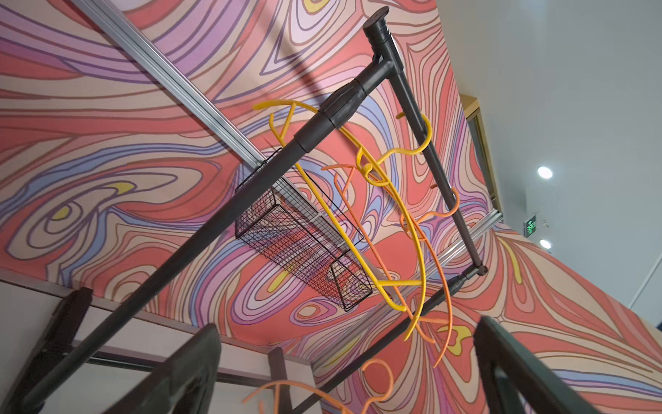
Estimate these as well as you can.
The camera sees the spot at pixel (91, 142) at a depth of 420 mm.
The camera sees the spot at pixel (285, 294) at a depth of 793 mm.
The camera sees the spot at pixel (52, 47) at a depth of 344 mm.
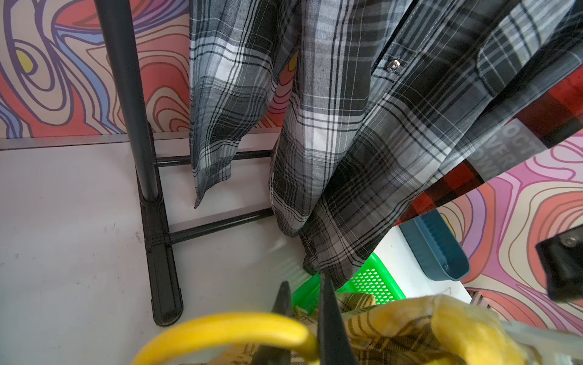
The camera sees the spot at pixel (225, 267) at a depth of 392 mm.
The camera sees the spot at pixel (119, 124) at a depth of 441 mm.
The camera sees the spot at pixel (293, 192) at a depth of 335 mm.
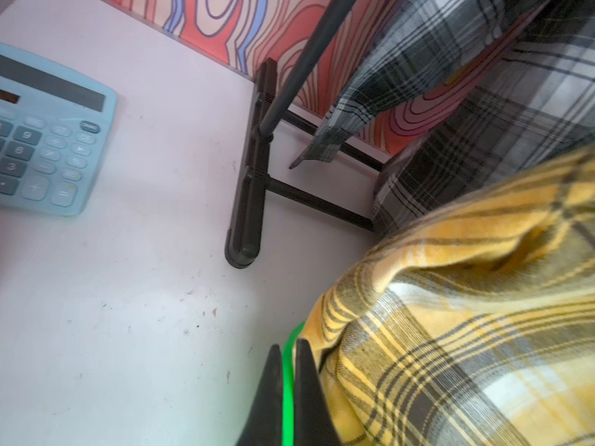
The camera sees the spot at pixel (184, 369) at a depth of 241 mm.
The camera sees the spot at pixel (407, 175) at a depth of 365 mm.
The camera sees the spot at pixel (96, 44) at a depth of 325 mm.
